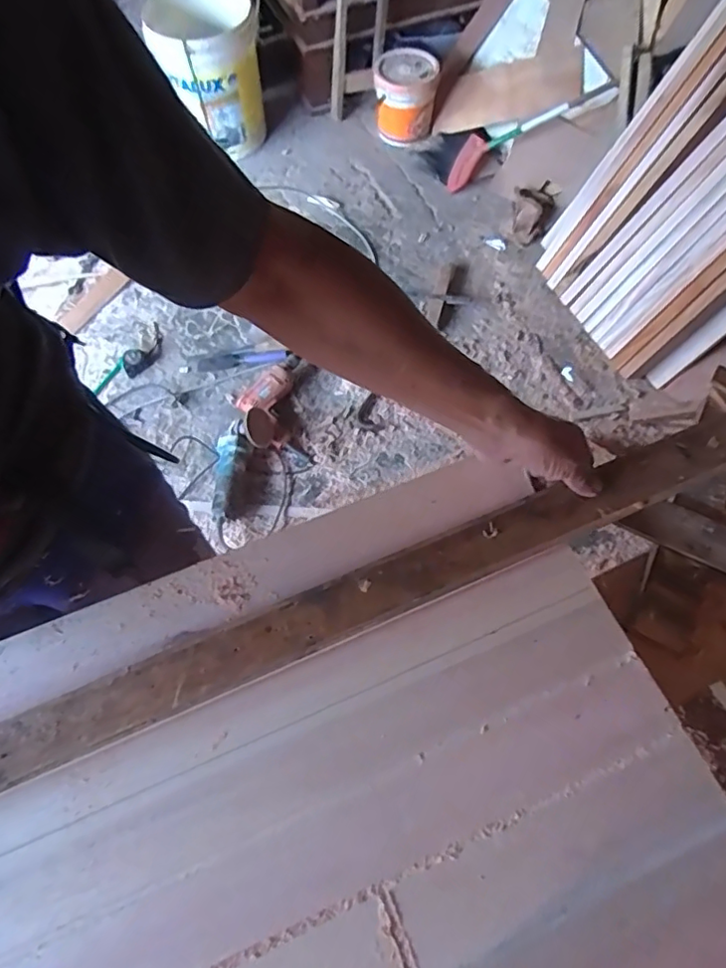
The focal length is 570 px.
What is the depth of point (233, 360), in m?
1.52
